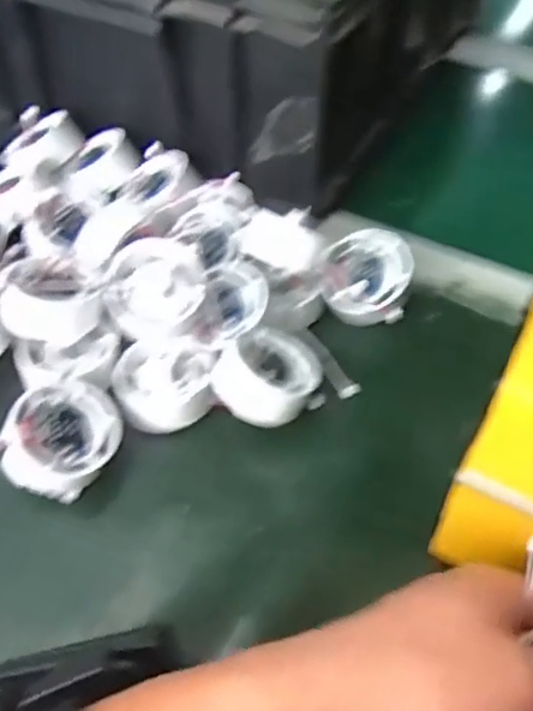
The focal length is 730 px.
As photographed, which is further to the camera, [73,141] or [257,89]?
[73,141]

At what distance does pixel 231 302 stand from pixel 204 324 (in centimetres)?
2.1

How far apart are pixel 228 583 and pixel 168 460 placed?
0.082 m

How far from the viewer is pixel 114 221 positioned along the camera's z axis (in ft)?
1.596

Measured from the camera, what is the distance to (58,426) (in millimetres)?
382

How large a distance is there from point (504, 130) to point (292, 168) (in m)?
0.307

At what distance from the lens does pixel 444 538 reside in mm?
344

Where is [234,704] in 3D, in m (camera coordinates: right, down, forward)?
(-0.010, 0.113, 0.240)

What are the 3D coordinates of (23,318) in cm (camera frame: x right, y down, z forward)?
(-13.7, -2.1, 41.5)

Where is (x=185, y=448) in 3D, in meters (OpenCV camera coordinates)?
(-0.046, 0.052, 0.415)

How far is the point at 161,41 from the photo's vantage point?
461 mm

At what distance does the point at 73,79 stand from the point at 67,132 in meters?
0.039

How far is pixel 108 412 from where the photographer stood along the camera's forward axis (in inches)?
15.54

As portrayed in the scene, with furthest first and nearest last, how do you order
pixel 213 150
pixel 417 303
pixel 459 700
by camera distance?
1. pixel 213 150
2. pixel 417 303
3. pixel 459 700

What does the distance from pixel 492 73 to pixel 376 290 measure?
0.344m

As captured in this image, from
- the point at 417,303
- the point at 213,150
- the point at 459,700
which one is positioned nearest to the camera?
the point at 459,700

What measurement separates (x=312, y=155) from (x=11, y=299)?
0.717 feet

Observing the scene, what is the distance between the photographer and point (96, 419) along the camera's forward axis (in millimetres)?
393

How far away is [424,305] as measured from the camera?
471 millimetres

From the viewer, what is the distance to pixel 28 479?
0.378m

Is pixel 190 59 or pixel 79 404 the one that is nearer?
pixel 79 404

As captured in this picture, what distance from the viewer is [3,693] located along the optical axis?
1.004ft

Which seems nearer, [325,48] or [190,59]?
[325,48]
